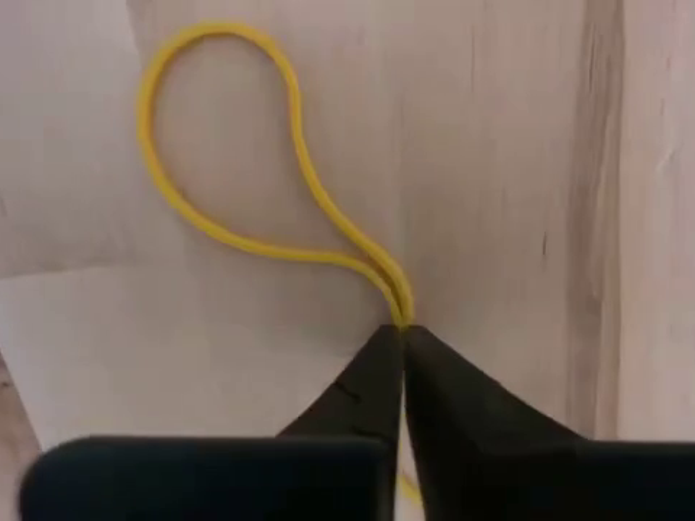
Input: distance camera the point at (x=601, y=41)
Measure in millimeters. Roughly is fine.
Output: 88
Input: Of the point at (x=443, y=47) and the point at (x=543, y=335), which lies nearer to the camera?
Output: point at (x=443, y=47)
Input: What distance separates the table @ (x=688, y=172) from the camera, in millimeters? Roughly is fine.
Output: 97
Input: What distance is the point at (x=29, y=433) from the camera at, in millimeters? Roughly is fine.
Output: 111
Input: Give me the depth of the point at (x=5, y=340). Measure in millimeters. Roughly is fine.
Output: 104
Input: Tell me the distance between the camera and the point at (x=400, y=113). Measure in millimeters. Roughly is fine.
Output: 91
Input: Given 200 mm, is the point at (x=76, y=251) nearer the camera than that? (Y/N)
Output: Y
